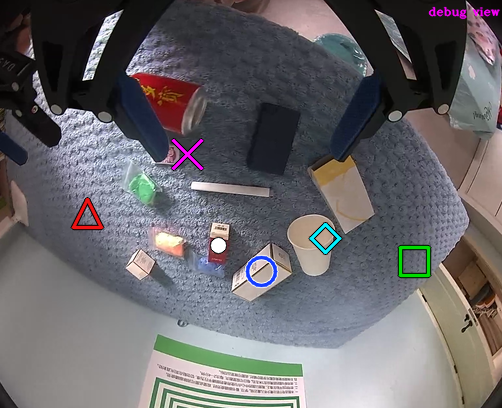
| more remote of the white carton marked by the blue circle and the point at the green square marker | The point at the green square marker. |
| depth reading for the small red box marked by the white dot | 296 mm. |
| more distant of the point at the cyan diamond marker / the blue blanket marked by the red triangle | The blue blanket marked by the red triangle. |
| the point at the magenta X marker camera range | 256 mm. |
